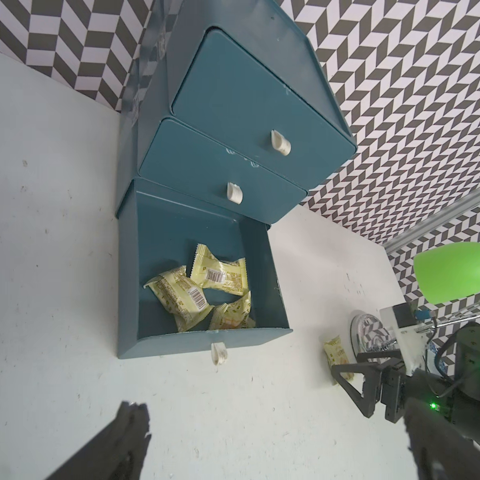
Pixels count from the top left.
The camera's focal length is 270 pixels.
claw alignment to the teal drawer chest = left 2.1 cm / up 6.6 cm
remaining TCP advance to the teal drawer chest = 21.4 cm
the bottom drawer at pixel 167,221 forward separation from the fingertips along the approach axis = 29.3 cm
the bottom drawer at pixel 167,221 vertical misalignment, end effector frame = down 4.4 cm
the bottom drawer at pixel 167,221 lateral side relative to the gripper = left
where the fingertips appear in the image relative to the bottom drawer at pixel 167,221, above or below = below
